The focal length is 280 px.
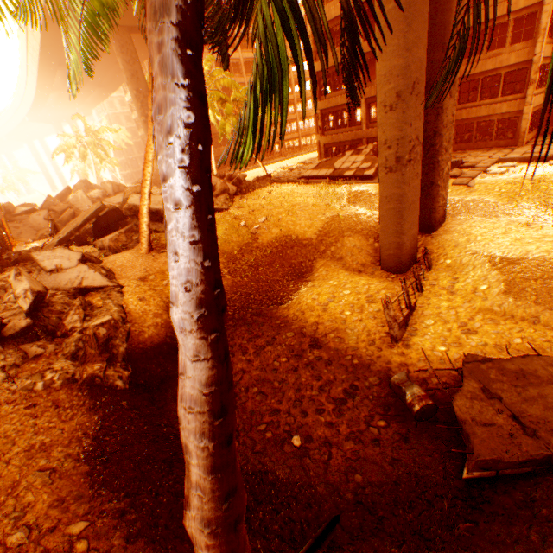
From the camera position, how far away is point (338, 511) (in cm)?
475

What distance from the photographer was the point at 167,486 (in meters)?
5.26

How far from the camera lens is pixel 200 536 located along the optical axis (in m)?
1.81

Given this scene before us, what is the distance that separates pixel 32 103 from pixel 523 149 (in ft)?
212

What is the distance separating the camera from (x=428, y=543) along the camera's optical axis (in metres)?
4.11

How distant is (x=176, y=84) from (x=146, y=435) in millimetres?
7023

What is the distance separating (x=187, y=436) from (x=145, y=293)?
9996 millimetres

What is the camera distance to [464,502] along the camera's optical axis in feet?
14.7

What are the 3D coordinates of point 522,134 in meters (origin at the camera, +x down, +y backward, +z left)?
(-10.59, -20.59, -18.31)

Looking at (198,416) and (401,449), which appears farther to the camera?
(401,449)

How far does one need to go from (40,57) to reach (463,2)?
38.3 metres

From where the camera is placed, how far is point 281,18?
1798 mm

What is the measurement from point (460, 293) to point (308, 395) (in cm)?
695

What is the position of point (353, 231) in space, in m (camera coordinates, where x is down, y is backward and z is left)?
(-2.40, -14.65, -4.10)

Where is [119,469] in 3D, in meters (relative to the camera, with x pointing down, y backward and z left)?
(3.71, -5.31, 3.01)

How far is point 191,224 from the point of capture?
5.20 ft

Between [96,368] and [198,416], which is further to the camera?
[96,368]

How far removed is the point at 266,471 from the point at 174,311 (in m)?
5.42

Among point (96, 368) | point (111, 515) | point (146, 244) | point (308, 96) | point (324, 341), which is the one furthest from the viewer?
point (308, 96)

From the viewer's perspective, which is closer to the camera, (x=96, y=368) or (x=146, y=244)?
(x=96, y=368)

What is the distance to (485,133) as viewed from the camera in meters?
29.8

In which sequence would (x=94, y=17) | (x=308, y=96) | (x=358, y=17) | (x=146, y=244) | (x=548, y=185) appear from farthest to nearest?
(x=308, y=96) → (x=548, y=185) → (x=146, y=244) → (x=94, y=17) → (x=358, y=17)

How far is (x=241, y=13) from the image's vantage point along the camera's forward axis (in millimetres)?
4121
